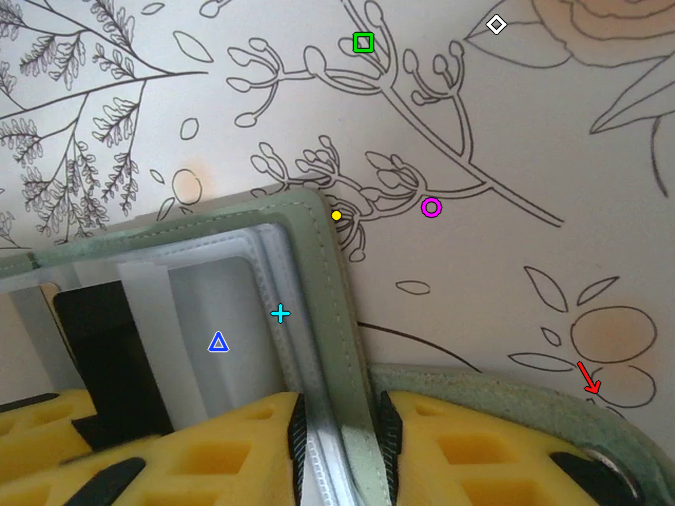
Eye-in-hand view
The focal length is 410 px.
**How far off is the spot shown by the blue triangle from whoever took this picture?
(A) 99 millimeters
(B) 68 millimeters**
A

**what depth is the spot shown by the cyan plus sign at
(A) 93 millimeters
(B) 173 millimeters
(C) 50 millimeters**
A

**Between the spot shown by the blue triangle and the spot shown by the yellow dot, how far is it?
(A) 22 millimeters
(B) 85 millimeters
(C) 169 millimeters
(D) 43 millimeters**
D

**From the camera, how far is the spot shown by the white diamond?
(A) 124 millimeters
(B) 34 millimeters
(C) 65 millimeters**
C

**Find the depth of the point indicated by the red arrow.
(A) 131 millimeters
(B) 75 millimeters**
B

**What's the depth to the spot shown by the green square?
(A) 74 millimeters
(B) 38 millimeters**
A

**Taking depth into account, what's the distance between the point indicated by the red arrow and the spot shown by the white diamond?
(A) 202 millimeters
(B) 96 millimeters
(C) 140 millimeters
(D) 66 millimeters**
D

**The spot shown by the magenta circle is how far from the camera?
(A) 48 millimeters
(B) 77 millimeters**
B

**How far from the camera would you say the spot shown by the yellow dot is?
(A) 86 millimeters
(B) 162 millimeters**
A

